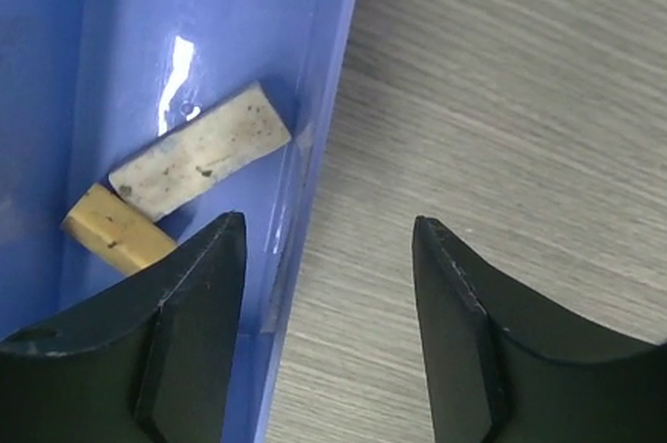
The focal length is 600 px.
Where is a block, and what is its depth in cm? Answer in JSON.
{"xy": [195, 156], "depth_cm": 18.5}
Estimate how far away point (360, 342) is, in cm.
21.9
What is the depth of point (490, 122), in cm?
19.9
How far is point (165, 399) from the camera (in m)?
0.079
